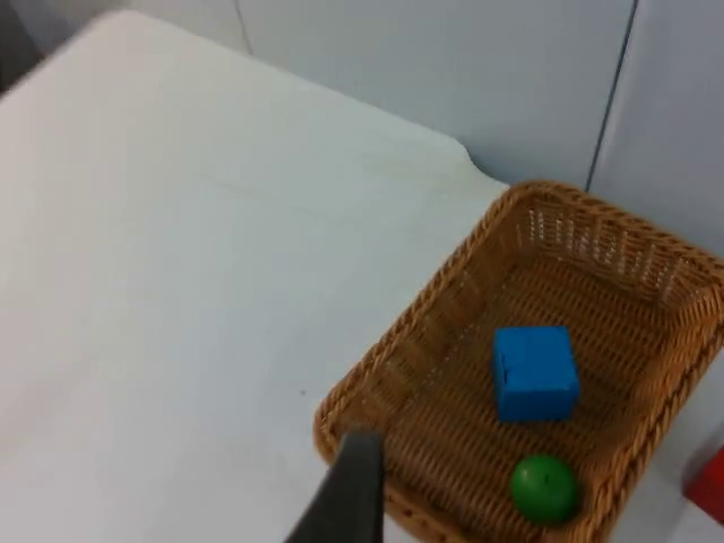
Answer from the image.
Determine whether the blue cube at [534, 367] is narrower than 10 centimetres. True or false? True
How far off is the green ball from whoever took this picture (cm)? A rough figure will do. 44
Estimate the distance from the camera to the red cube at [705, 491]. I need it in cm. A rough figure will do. 45
